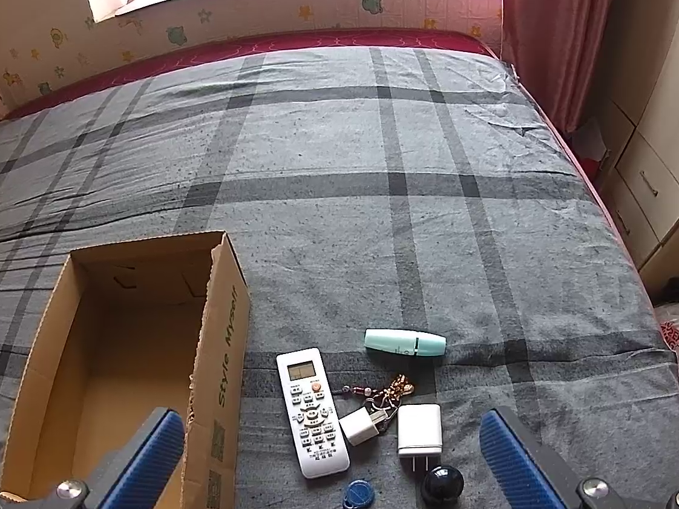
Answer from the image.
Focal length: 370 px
the white remote located at 319,442 width across:
47 mm
nearest pick (the dark ball located at 443,483, the white remote located at 319,442):
the dark ball
